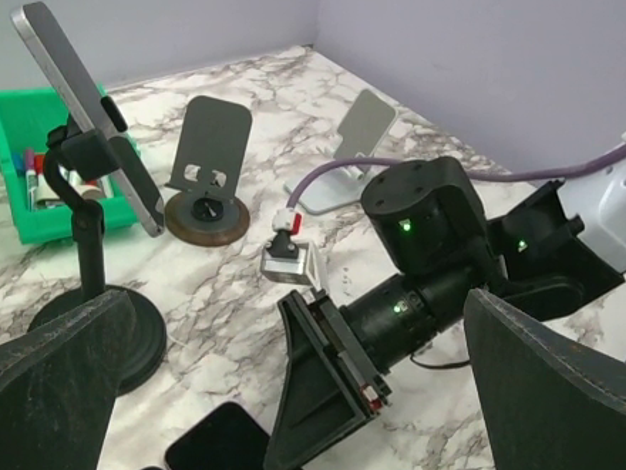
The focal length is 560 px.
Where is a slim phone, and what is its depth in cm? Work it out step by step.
Pixel: (36, 23)
Edges: (24, 5), (164, 220)
Apparent size = sqrt((164 - 24)^2 + (220 - 5)^2) = 257 px
Physical size ≈ 14.5 cm
Distance from the camera = focal length * physical size / apparent size = 560 * 14.5 / 257 = 31.6 cm
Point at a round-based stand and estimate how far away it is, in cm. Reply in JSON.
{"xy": [145, 346], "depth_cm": 46.5}
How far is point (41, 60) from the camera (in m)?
0.286
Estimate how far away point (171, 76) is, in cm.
83.8
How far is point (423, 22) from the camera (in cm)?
88.4
